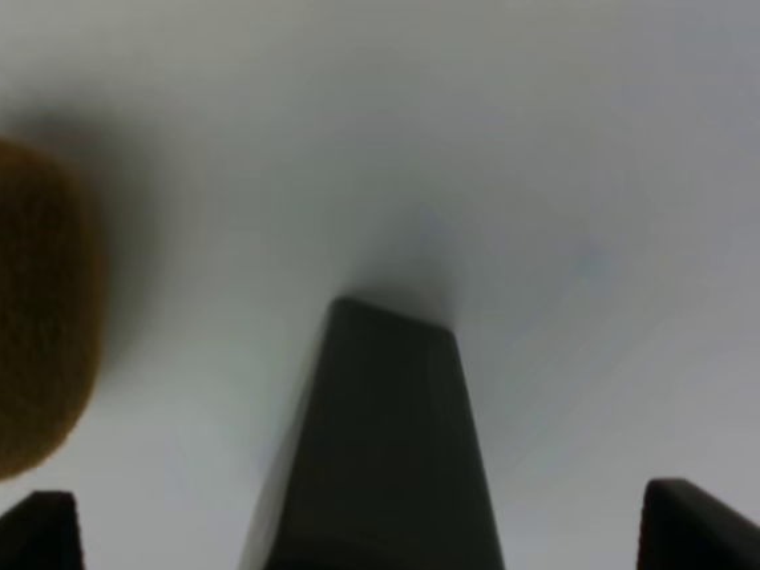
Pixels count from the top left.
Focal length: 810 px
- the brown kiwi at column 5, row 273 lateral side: left
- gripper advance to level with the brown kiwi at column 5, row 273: 50 mm
